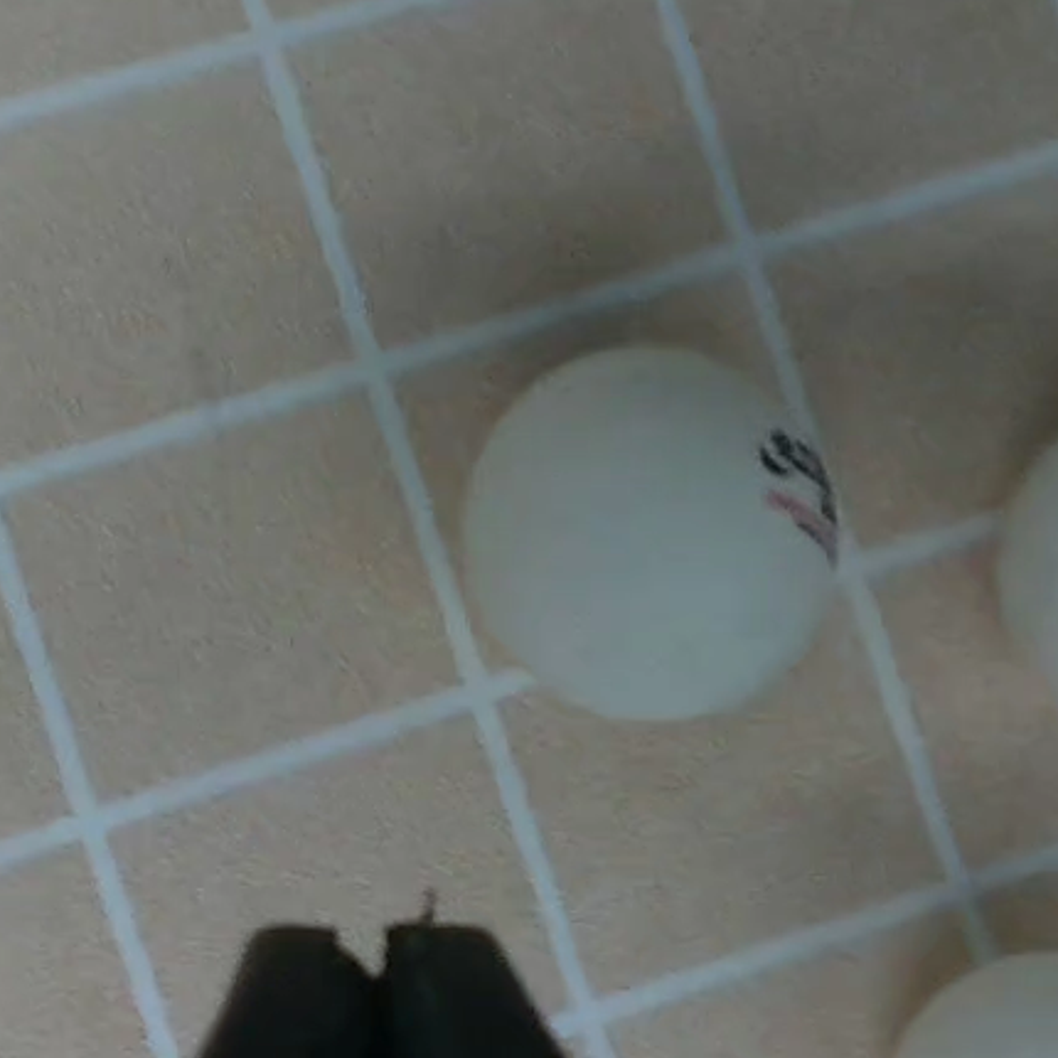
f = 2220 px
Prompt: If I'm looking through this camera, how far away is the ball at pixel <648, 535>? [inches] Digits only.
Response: 9.0

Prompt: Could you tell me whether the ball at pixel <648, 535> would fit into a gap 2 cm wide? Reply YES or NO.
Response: NO

